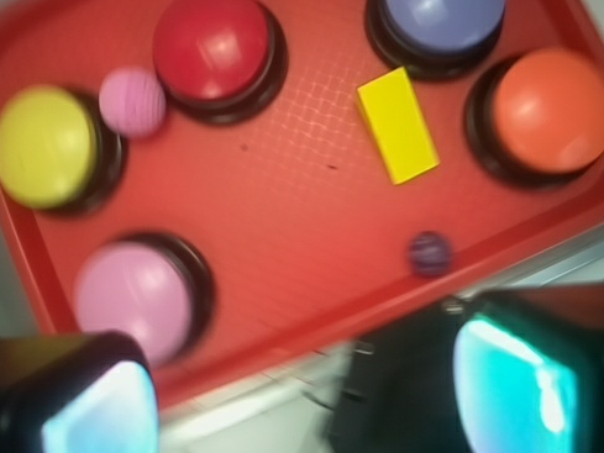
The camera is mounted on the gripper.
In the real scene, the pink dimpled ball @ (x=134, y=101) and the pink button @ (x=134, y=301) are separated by 12 centimetres, point to point.
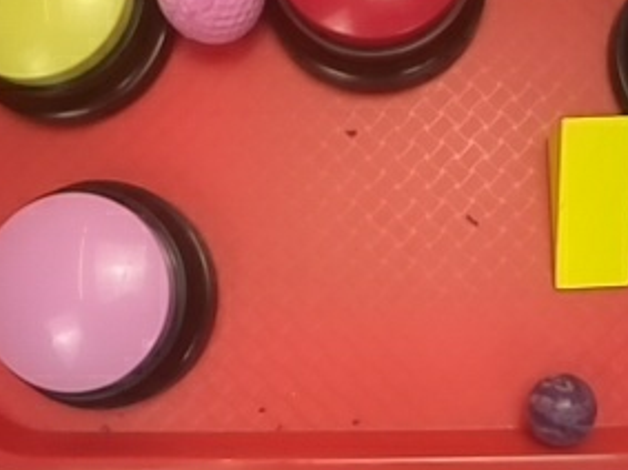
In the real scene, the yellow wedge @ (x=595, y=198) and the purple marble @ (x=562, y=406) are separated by 8 centimetres, point to point.
